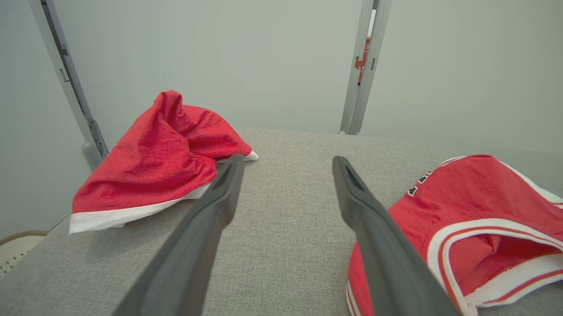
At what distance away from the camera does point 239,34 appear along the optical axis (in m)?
0.658

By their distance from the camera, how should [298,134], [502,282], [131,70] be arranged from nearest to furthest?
1. [502,282]
2. [298,134]
3. [131,70]

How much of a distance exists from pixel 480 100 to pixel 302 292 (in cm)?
89.4

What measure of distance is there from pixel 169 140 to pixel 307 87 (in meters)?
0.567

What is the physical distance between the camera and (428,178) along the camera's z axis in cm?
25.9

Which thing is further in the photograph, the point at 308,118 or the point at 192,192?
the point at 308,118

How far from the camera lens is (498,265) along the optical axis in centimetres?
19.3

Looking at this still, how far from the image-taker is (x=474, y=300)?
18.1cm

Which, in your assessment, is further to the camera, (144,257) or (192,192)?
(192,192)

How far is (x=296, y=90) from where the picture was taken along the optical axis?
2.413ft

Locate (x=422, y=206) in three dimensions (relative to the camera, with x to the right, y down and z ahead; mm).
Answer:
(156, 60, 233)

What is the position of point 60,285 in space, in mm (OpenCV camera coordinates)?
(-208, 128, 188)

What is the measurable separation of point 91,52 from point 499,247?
1.079m

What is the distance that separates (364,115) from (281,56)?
13.89 inches

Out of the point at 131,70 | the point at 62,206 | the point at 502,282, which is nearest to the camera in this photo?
the point at 502,282

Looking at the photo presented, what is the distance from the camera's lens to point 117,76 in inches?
28.93

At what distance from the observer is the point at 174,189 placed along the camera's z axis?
0.794 feet

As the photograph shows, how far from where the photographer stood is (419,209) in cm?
22.9

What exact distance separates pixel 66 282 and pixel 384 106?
0.839m

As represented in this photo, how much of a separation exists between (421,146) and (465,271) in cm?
31.6

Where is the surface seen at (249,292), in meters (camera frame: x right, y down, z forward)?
(-0.028, 0.127, 0.189)

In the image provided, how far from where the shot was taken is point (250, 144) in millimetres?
413

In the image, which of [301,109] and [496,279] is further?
[301,109]
